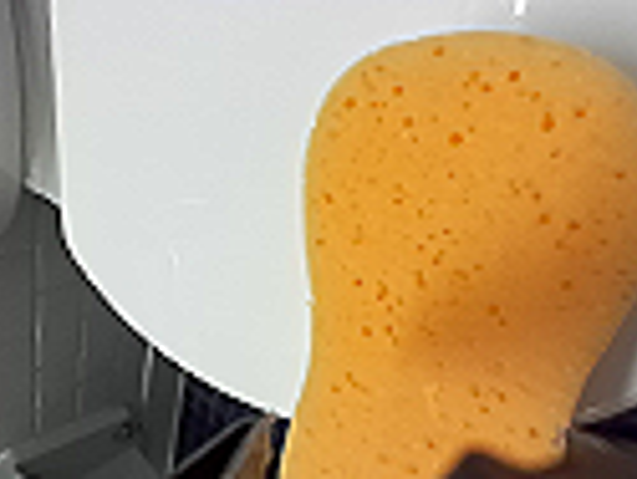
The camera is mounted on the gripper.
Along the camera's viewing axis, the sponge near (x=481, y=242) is 13.5 centimetres out.
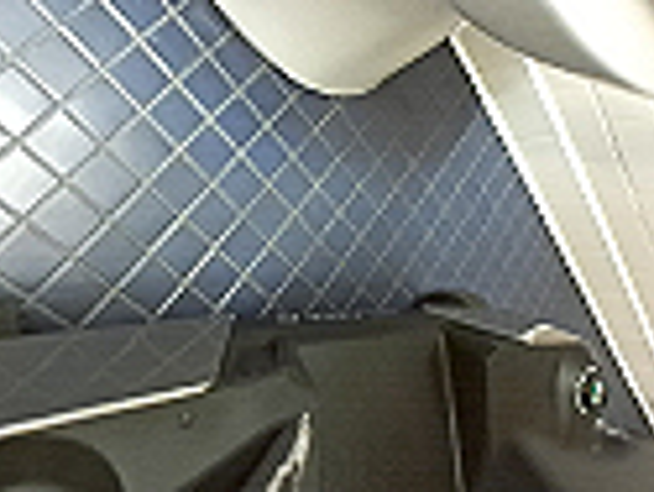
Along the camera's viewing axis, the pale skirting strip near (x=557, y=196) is 93.0 centimetres out.
